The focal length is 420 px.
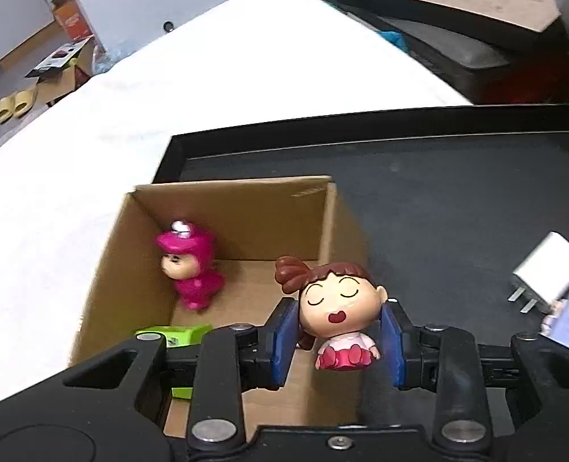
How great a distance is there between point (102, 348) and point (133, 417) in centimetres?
21.9

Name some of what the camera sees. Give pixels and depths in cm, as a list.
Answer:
- white plug adapter [551,272]: 25.0 cm
- brown-haired figurine [337,309]: 12.7 cm

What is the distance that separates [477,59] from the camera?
444mm

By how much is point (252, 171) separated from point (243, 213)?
124mm

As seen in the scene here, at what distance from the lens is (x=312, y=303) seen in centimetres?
13.1

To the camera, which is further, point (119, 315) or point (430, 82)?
point (430, 82)

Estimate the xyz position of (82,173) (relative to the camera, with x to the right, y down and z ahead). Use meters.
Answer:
(-0.264, -0.071, 0.504)

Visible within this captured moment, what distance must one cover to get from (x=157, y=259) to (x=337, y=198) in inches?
5.95

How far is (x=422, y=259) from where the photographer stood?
30.8cm

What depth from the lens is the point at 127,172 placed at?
0.475 m

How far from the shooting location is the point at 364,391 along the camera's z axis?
0.272m

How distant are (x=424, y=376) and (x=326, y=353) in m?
0.040

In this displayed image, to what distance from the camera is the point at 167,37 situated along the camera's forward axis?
64.1cm

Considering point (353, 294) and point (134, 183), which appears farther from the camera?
point (134, 183)

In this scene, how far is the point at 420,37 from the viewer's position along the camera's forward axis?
495 mm

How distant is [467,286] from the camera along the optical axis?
28.6cm

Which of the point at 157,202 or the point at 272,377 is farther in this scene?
the point at 157,202

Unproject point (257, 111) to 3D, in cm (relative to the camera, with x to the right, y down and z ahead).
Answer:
(-3.2, -13.3, 46.4)
